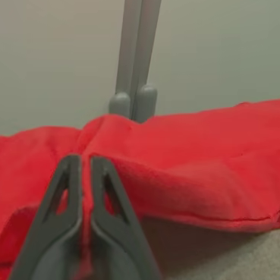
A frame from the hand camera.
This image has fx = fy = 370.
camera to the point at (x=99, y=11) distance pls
54 centimeters
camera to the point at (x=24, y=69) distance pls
53 centimeters
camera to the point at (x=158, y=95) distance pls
68 centimeters
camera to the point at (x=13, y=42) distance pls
50 centimeters
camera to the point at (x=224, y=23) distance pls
67 centimeters
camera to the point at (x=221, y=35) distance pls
68 centimeters
